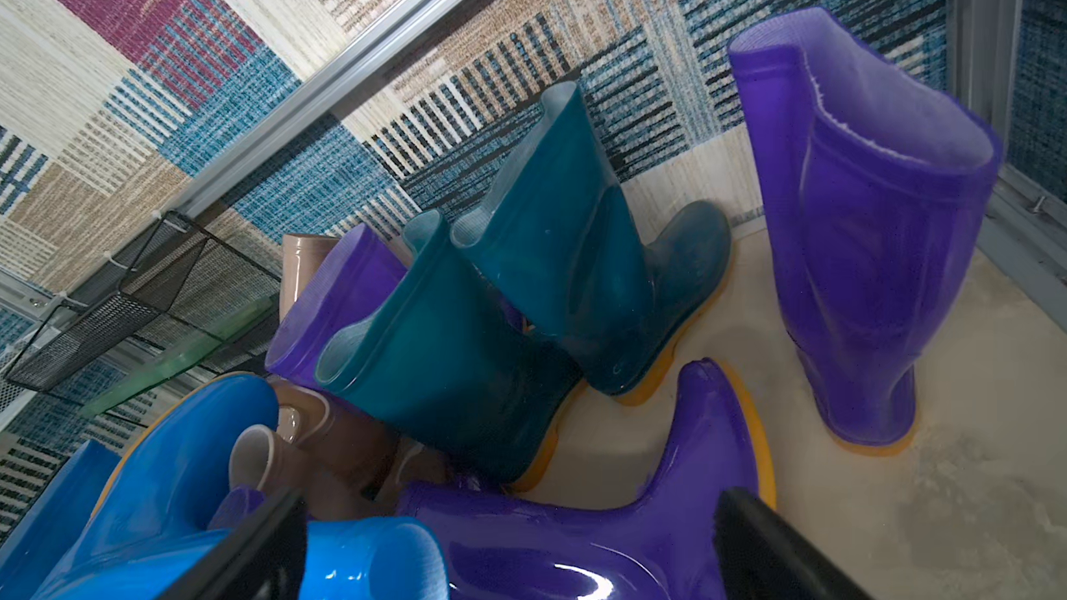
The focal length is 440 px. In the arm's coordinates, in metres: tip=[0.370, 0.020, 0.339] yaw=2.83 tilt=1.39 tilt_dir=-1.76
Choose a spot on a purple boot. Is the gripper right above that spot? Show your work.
Purple boot: pixel (605, 557)
Where the gripper would land: below the image
Offset right in the image ≈ -0.073 m
Offset up in the image ≈ 0.075 m
Image right, in the arm's axes = (cos(yaw), sin(yaw)) = (cos(2.83), sin(2.83)) = (-0.952, 0.307)
Image up, in the arm's axes = (-sin(yaw), cos(yaw)) = (-0.307, -0.952)
Move = offset right × image right + offset up × image up = -0.073 × (-0.952, 0.307) + 0.075 × (-0.307, -0.952) = (0.046, -0.094) m
Target = tip + move = (0.370, 0.020) + (0.046, -0.094) = (0.416, -0.074) m
Distance to move = √(0.046² + (-0.094)²) = 0.105 m
Lined up (within 0.02 m)? 0.105 ≥ 0.02, so no
